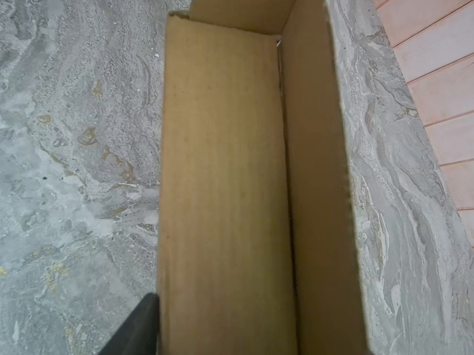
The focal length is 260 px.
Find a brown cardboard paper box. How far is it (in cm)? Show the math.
Location: (263, 315)
Edges: (161, 165), (346, 164)
Size in the image = √((346 - 161)² + (165 - 164)²) = 185 px
Physical size ≈ 6.0 cm
Distance from the camera = focal length × physical size / size in the image = 260 × 6.0 / 185 = 8.4 cm
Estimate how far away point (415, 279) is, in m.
0.363
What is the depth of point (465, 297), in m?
0.406
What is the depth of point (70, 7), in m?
0.234
